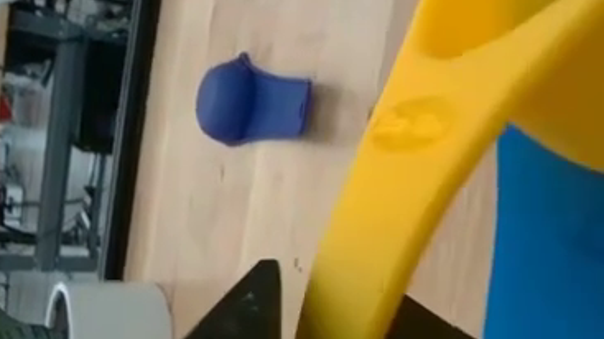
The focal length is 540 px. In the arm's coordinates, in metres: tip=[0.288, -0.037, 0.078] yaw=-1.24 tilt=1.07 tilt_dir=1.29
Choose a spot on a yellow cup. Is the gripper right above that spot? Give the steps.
Yellow cup: pixel (593, 4)
Going straight down, the gripper lands at: (549, 291)
Error right in the picture ≈ 0.061 m
Error up in the picture ≈ 0.033 m
Picture right, in the arm's axes = (cos(yaw), sin(yaw)) = (cos(-1.24), sin(-1.24)) = (0.325, -0.946)
Picture up, in the arm's axes = (-sin(yaw), cos(yaw)) = (0.946, 0.325)
Move = error right × picture right + error up × picture up = 0.061 × (0.325, -0.946) + 0.033 × (0.946, 0.325) = (0.051, -0.047) m
New position = tip + move = (0.288, -0.037) + (0.051, -0.047) = (0.339, -0.084) m
Distance to move = √(0.051² + (-0.047)²) = 0.069 m
Lined up (within 0.02 m)? 0.069 ≥ 0.02, so no
